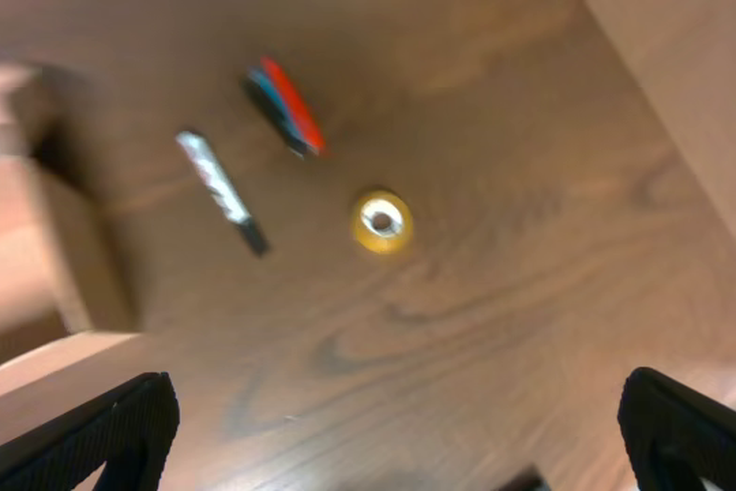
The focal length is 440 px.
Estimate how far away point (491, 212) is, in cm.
46.2
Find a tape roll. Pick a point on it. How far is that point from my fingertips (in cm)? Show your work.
Where the fingertips would meet: at (386, 406), depth ≈ 9.5 cm
Tape roll: at (380, 217), depth ≈ 43.7 cm
Ahead = object depth - fingertip depth = 43.7 - 9.5 = 34.2 cm
Right of the fingertips ≈ -0.6 cm
Down from the fingertips ≈ -6.0 cm
Straight-line distance = sqrt(ahead^2 + right^2 + down^2) = sqrt(34.2^2 + (-0.6)^2 + (-6.0)^2) = 34.7 cm
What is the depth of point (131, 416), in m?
0.08
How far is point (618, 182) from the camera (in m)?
0.50
